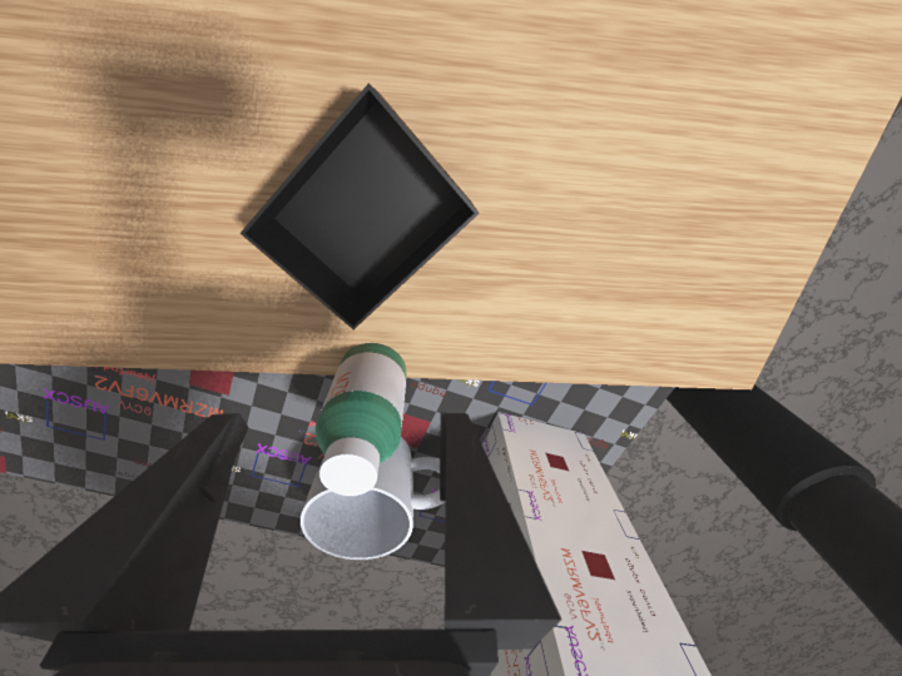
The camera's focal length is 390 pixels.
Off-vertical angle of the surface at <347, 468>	90 deg
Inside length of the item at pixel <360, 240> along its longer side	9.6 cm
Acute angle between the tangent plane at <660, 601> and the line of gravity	0 deg
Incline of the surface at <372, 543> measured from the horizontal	89 deg
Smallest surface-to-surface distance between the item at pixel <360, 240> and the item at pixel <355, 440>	3.2 cm
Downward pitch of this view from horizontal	63 deg
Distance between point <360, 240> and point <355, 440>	12.5 cm
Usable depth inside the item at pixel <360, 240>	4.4 cm
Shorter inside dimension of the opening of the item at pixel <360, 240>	7.4 cm
